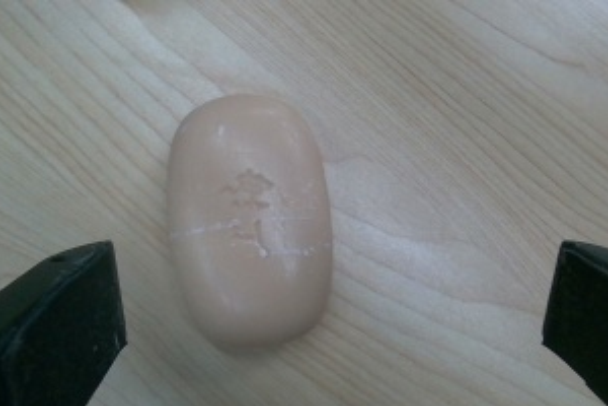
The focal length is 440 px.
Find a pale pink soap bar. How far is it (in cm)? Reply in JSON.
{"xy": [248, 220], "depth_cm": 14.7}
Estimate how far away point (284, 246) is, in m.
0.148
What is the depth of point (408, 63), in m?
0.182
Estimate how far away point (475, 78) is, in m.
0.184
